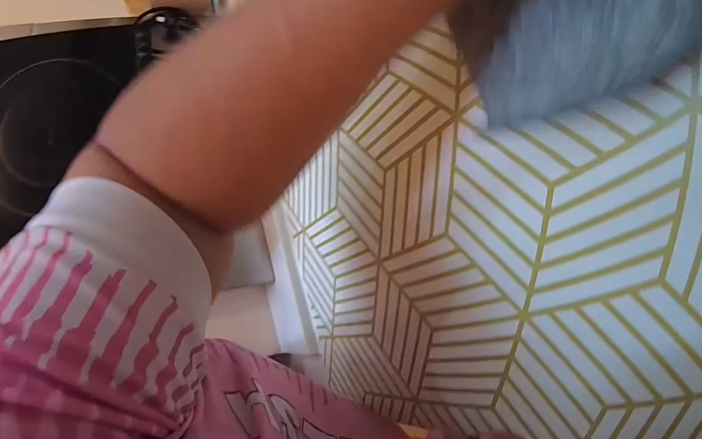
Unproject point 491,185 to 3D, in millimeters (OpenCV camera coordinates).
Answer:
(73, -16, 196)

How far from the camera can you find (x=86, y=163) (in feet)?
0.555

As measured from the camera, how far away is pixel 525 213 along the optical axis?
0.180 m

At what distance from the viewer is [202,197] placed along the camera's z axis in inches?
6.44

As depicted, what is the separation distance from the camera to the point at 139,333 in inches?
5.05

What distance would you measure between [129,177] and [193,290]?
62mm

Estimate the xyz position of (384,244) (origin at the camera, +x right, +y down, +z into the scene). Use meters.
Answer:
(0.024, 0.018, 0.288)

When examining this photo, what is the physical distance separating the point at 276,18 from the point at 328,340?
329 mm

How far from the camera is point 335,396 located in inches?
11.98

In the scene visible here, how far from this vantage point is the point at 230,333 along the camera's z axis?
46.7 centimetres

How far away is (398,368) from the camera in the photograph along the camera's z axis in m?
0.293

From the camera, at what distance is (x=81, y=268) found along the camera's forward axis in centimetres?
12.4

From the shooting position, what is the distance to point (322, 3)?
0.133 m

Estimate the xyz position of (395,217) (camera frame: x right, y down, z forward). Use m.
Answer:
(0.031, -0.001, 0.271)
